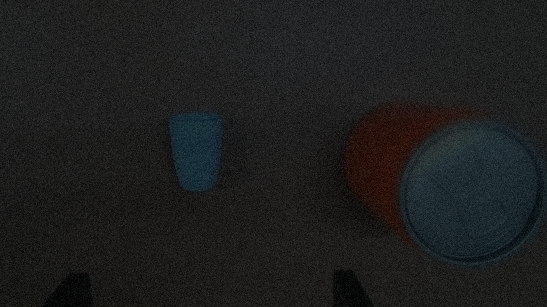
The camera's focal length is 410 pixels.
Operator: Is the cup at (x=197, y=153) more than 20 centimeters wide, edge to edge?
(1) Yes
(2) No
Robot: 2
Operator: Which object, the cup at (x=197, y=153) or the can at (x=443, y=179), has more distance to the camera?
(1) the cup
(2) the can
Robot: 1
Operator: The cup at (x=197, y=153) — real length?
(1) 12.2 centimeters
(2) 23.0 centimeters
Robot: 1
